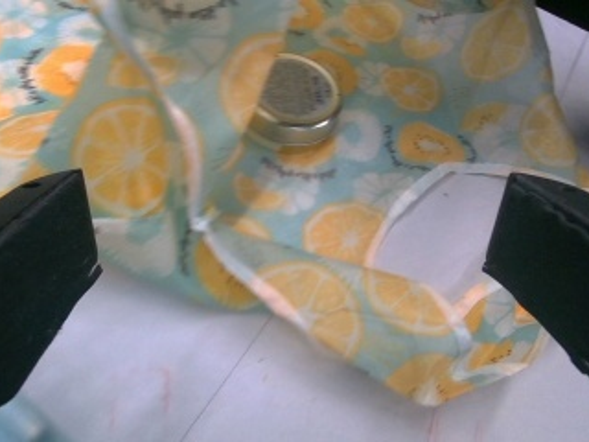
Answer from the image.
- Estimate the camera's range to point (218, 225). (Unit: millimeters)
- 186 millimetres
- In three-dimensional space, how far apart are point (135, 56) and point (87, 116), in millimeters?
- 33 millimetres
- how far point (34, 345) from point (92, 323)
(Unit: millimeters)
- 137 millimetres
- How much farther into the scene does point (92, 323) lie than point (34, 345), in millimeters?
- 123 millimetres
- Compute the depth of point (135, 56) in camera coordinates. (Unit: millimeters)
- 154 millimetres
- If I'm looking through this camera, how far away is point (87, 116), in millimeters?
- 160 millimetres
